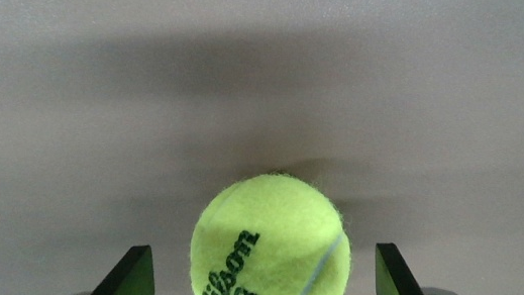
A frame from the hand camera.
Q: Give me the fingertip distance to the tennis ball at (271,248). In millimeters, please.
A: The tennis ball at (271,248) is 27 mm away.
